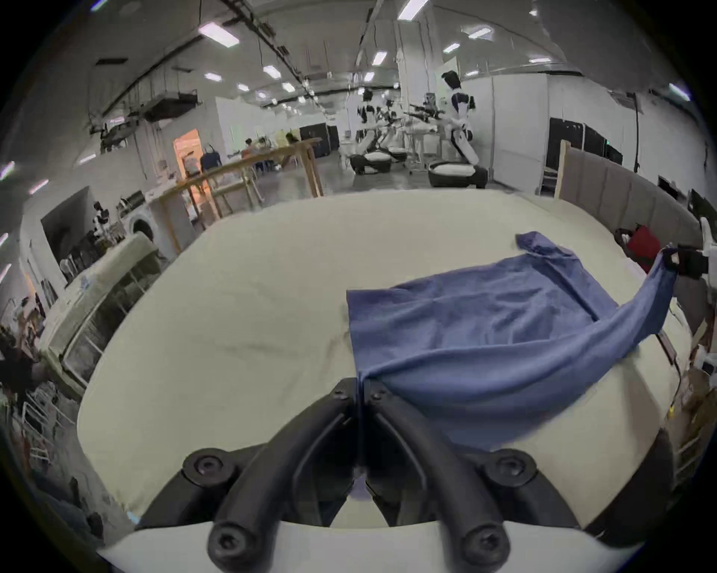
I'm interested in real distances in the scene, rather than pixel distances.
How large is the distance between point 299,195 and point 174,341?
9.862ft

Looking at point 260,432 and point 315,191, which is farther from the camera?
point 315,191

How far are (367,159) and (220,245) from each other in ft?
10.439

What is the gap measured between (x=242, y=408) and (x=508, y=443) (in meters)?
0.325

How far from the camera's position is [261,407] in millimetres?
237

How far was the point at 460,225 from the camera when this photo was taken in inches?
23.08

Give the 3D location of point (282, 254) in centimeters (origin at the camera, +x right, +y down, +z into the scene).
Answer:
(-21.0, -9.1, 55.4)

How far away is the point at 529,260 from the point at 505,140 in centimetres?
309.9

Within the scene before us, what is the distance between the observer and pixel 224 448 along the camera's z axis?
0.187 m

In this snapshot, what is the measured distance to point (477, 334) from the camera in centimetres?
27.4

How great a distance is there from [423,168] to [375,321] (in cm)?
382.0

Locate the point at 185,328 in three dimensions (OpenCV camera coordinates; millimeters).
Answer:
(-389, 92, 368)

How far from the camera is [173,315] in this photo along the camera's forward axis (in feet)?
1.339

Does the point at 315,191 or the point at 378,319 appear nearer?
the point at 378,319

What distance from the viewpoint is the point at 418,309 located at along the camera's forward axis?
31.9cm

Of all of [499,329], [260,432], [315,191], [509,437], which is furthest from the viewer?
[315,191]

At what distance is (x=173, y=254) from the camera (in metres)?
1.713

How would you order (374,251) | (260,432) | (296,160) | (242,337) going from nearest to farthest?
1. (260,432)
2. (242,337)
3. (374,251)
4. (296,160)

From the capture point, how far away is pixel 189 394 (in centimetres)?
24.8

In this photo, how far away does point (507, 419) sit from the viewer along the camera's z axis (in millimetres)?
145

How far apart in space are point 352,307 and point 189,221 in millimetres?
2738

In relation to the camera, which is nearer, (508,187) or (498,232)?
(498,232)

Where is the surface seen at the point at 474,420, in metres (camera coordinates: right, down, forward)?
(0.107, 0.123, 0.152)
